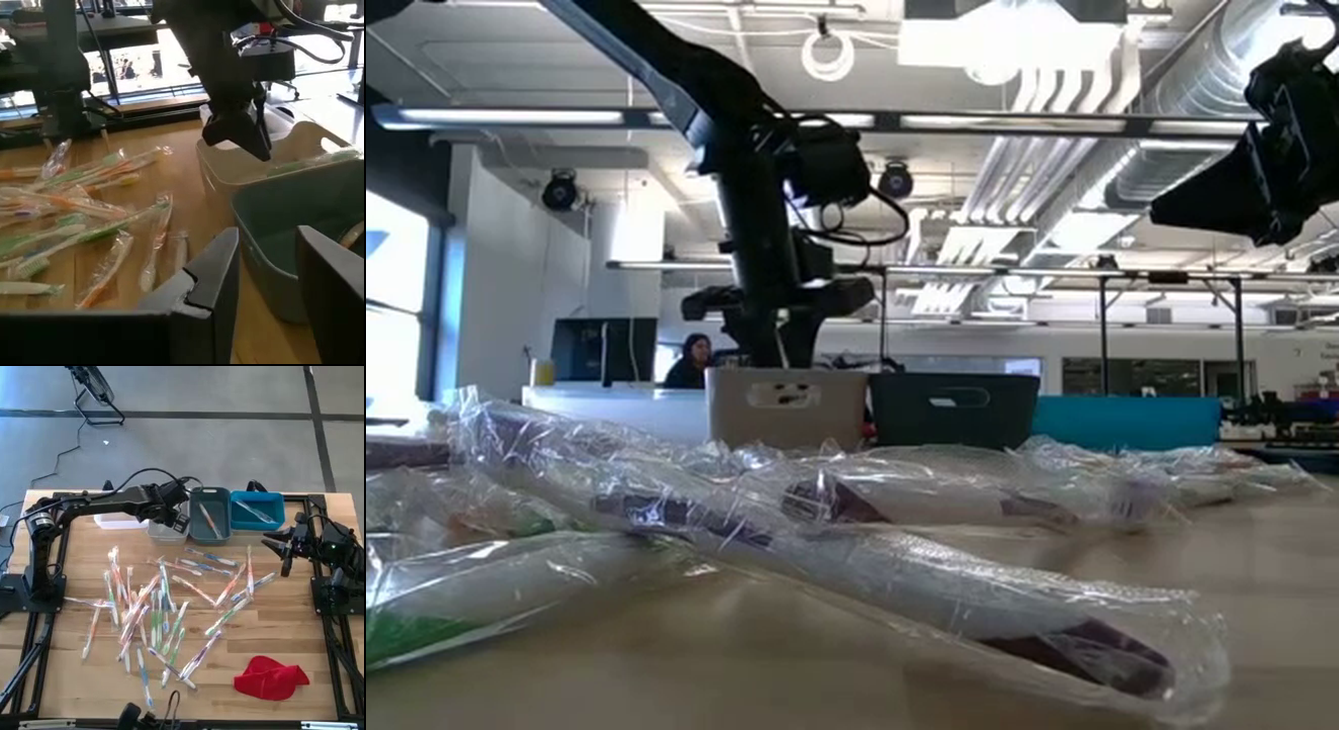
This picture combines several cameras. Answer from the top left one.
How far is the surface at (244, 62) away from the grey bin located at (336, 216)? Give it in centimeters. No need to be exact.
22 centimeters.
What's the z-distance of the grey bin located at (336, 216) from the camera? Give it in centimeters. No need to be exact.
40 centimeters.
How far is the surface at (268, 63) from me, looking through this camera? Give it in centimeters. No need to be exact.
36 centimeters.
Looking at this photo, would you say the surface at (244, 62) is nearer to the camera than the surface at (222, 342)? Reply YES or NO.
NO.
Which is farther away in this picture, the surface at (90, 258) or the surface at (319, 261)?
The surface at (90, 258).
